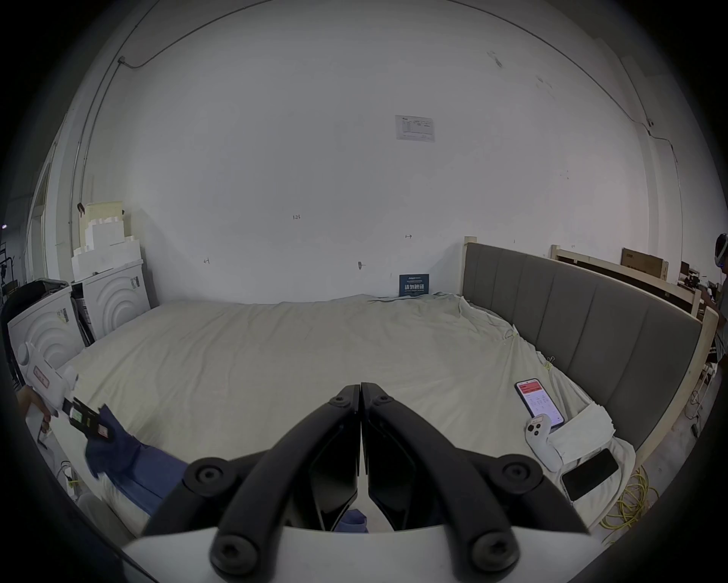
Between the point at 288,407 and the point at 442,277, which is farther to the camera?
the point at 442,277

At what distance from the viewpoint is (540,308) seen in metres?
0.523

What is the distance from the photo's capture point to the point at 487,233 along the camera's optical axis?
114.2 centimetres

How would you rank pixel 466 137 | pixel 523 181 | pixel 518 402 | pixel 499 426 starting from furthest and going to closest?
pixel 523 181 → pixel 466 137 → pixel 518 402 → pixel 499 426

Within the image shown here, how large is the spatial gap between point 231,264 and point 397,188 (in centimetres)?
105.8

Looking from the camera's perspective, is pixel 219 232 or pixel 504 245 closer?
pixel 219 232

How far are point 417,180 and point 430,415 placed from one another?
3.602 ft

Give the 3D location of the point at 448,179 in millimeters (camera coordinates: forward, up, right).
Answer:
(1048, 634, 472)

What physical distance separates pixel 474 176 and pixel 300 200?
1.008 metres

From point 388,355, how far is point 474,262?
680 mm

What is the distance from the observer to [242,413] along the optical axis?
1.298 ft

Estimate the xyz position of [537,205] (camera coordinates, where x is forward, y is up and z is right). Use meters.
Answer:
(1.086, 0.595, 1.191)

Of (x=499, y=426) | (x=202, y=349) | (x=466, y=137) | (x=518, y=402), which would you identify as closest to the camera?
(x=499, y=426)

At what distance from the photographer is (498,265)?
2.544 feet

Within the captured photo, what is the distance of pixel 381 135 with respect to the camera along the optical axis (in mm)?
968

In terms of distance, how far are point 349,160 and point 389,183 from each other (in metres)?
0.250

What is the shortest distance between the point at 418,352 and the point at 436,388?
0.517ft

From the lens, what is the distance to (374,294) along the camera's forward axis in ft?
4.023

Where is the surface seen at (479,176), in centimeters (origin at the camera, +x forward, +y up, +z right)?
(104.0, 68.2, 67.8)

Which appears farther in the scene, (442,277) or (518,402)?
(442,277)

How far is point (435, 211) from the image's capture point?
110.3 centimetres

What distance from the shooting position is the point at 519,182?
3.420 ft

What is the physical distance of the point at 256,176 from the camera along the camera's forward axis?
1.002 metres
